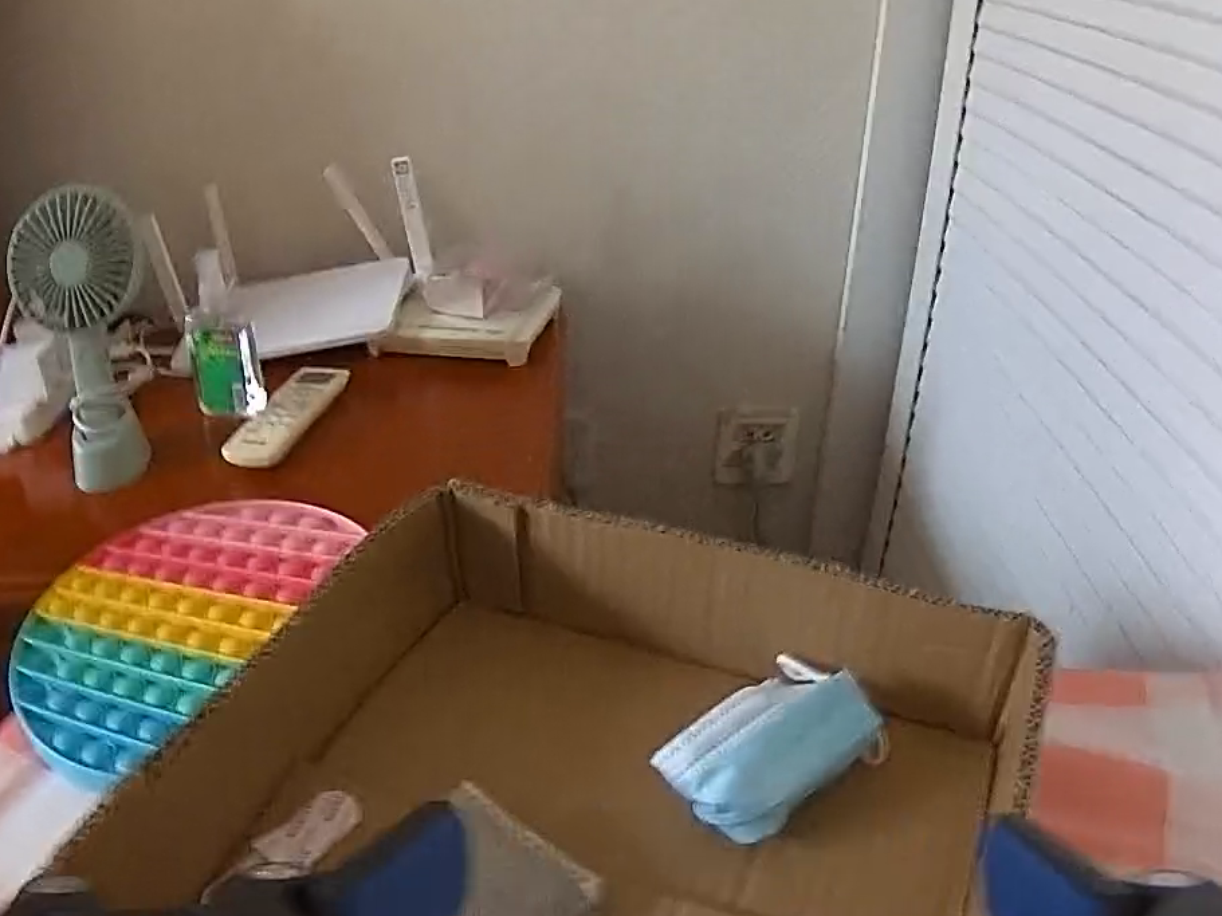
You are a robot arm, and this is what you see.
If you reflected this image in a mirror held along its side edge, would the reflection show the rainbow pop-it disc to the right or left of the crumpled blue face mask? right
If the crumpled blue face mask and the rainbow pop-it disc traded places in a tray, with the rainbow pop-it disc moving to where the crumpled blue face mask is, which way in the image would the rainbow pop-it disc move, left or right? right
